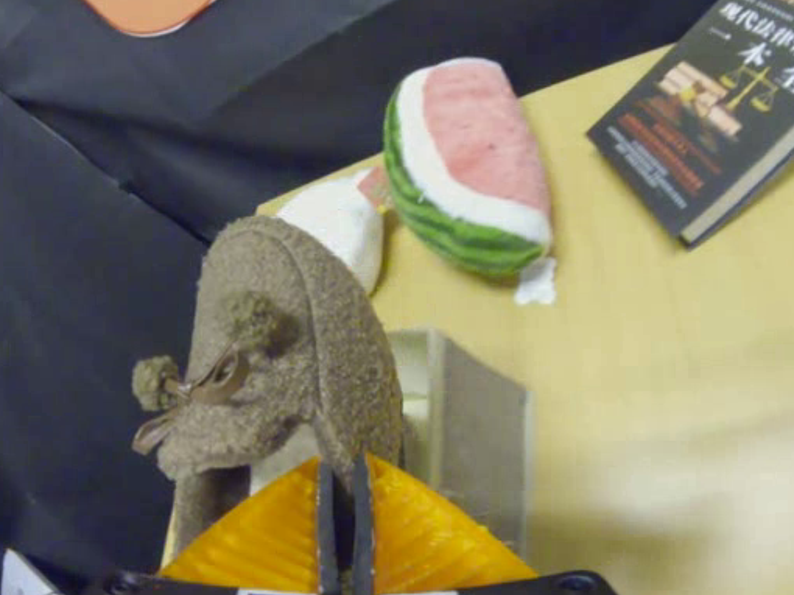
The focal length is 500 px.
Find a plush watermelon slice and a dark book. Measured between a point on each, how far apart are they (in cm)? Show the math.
Plush watermelon slice: pixel (466, 172), depth ≈ 43.8 cm
Dark book: pixel (749, 83), depth ≈ 32.7 cm
Offset across the image ≈ 26.9 cm
Depth offset = 43.8 - 32.7 = 11.1 cm
Total distance = √(offset across the image² + depth offset²) = √(26.9² + 11.1²) = 29.1 cm
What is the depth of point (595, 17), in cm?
62.1
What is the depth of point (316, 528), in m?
0.10
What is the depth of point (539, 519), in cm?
31.1
